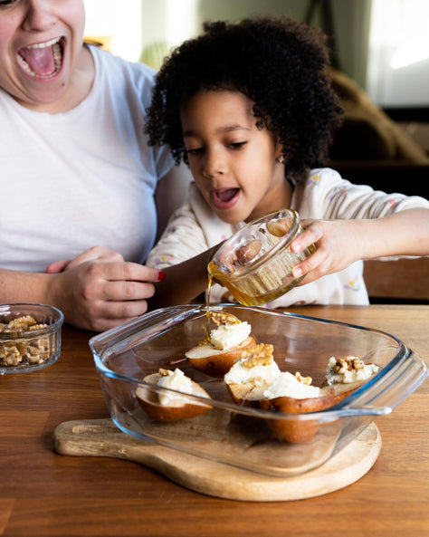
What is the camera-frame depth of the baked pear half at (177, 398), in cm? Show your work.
Edges: (135, 396), (209, 396)
Actual span across the view ≈ 8.5 cm
Span in the image = 209 − 135 = 74 px
Focal length ≈ 580 px
Distance from the camera = focal length × actual span ÷ span in the image = 580 × 8.5 ÷ 74 = 66.6 cm
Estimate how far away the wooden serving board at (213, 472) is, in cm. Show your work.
Edges: (57, 451), (378, 455)
Actual span across the view ≈ 35.9 cm
Span in the image = √((378 − 57)² + (455 − 451)²) = 321 px
Distance from the camera = focal length × actual span ÷ span in the image = 580 × 35.9 ÷ 321 = 64.9 cm
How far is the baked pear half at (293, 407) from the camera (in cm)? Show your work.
Edges: (260, 407), (335, 397)
Actual span across the view ≈ 8.2 cm
Span in the image = √((335 − 260)² + (407 − 397)²) = 76 px
Distance from the camera = focal length × actual span ÷ span in the image = 580 × 8.2 ÷ 76 = 62.6 cm
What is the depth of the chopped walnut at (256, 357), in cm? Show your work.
Edges: (240, 358), (273, 353)
Actual span across the view ≈ 4.4 cm
Span in the image = √((273 − 240)² + (358 − 353)²) = 33 px
Distance from the camera = focal length × actual span ÷ span in the image = 580 × 4.4 ÷ 33 = 77.3 cm
